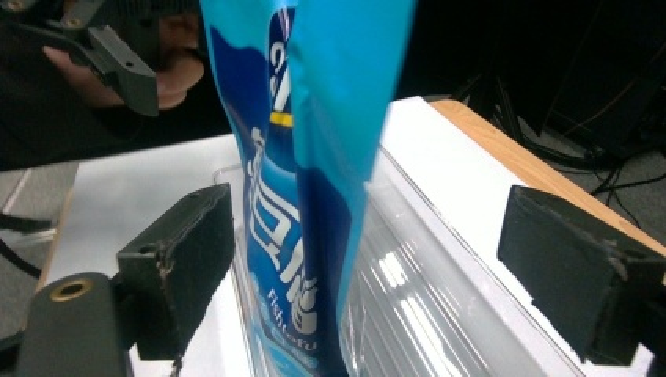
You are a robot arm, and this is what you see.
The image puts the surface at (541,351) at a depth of 9.9 inches.
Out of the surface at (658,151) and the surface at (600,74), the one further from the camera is the surface at (658,151).
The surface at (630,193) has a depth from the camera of 50.0 inches.
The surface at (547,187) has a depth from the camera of 16.4 inches.
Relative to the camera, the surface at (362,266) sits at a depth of 12.4 inches.
